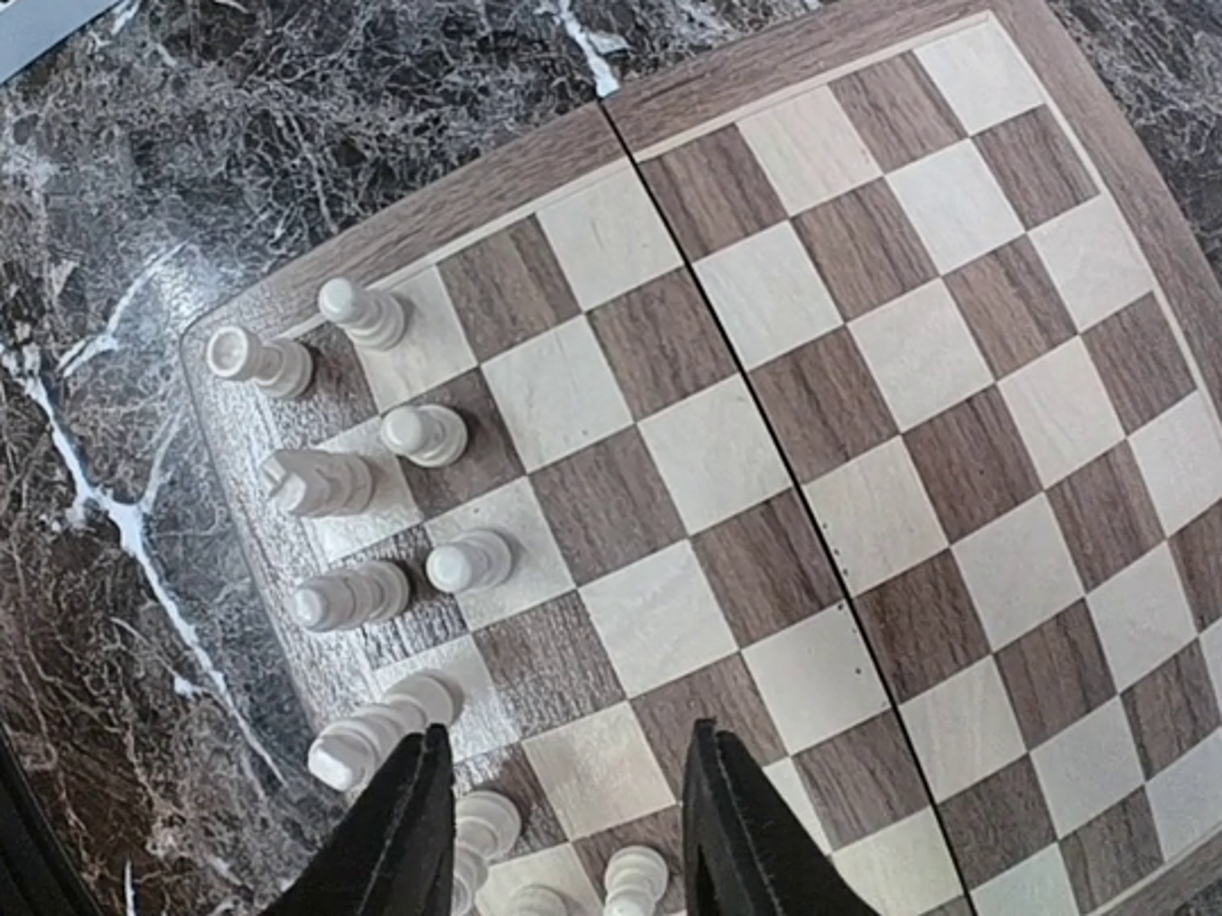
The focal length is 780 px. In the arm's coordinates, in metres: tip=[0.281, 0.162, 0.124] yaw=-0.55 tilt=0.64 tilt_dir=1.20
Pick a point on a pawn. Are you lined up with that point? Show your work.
Pawn: at (422, 434)
Where the gripper would land if lowered straight down: (618, 652)
Gap right in the image ≈ -0.041 m
Gap up in the image ≈ 0.052 m
Image right, in the arm's axes = (cos(yaw), sin(yaw)) = (cos(-0.55), sin(-0.55)) = (0.853, -0.523)
Image up, in the arm's axes = (-sin(yaw), cos(yaw)) = (0.523, 0.853)
Move = gap right · image right + gap up · image up = -0.041 · (0.853, -0.523) + 0.052 · (0.523, 0.853) = (-0.008, 0.066) m
New position = tip + move = (0.281, 0.162) + (-0.008, 0.066) = (0.273, 0.228) m
Distance to move = √((-0.008)² + 0.066²) = 0.066 m
Lined up (within 0.02 m)? 0.066 ≥ 0.02, so no
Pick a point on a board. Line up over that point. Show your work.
Board: at (855, 400)
Where the gripper would land if lowered straight down: (618, 652)
Gap right in the image ≈ 0.059 m
Gap up in the image ≈ 0.060 m
Image right, in the arm's axes = (cos(yaw), sin(yaw)) = (cos(-0.55), sin(-0.55)) = (0.853, -0.523)
Image up, in the arm's axes = (-sin(yaw), cos(yaw)) = (0.523, 0.853)
Move = gap right · image right + gap up · image up = 0.059 · (0.853, -0.523) + 0.060 · (0.523, 0.853) = (0.082, 0.020) m
New position = tip + move = (0.281, 0.162) + (0.082, 0.020) = (0.363, 0.182) m
Distance to move = √(0.082² + 0.020²) = 0.084 m
Already lined up (within 0.02 m)? 0.084 ≥ 0.02, so no
